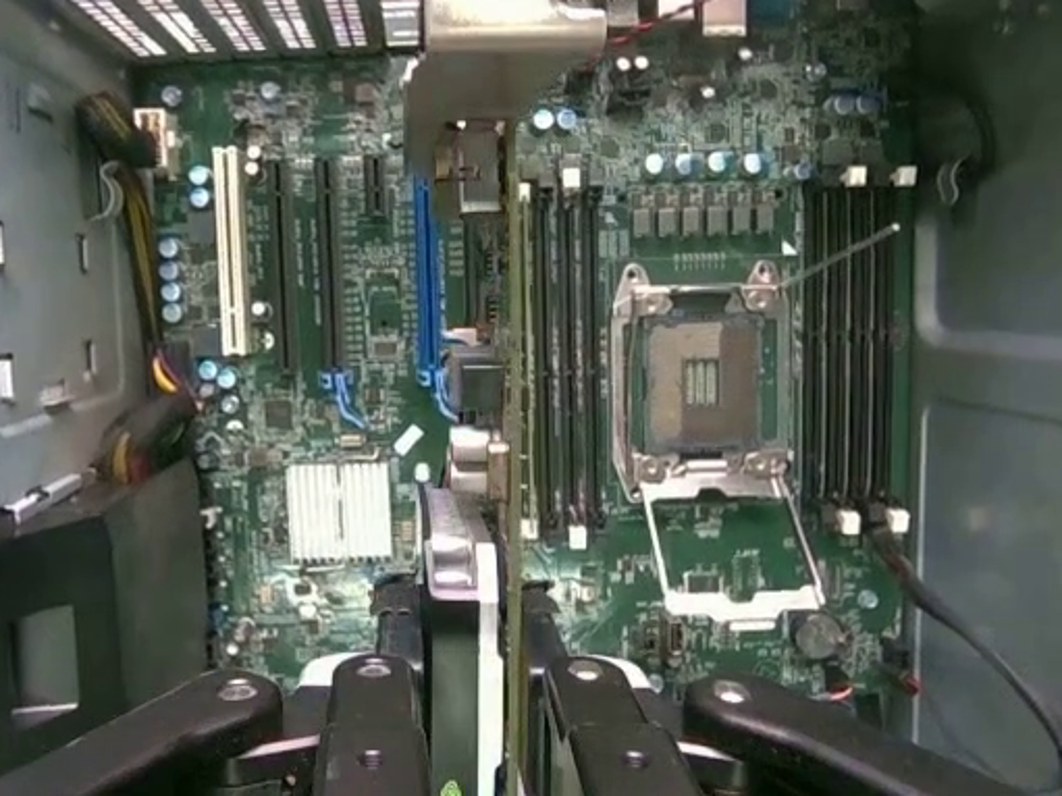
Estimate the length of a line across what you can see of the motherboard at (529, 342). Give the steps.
Real size ≈ 31.3 cm
Edge pixels: (180, 347), (908, 338)
Apparent size = √((908 − 180)² + (347 − 338)²) = 728 px
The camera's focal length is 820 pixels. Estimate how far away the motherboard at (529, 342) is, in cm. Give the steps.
Depth = focal length × real size ÷ apparent size = 820 × 31.3 ÷ 728 = 35.3 cm
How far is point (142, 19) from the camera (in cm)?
29.1
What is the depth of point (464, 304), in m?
0.35
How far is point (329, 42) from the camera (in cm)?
32.7
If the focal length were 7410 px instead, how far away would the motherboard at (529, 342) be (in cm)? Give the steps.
Depth = focal length × real size ÷ apparent size = 7410 × 31.3 ÷ 728 = 318.6 cm
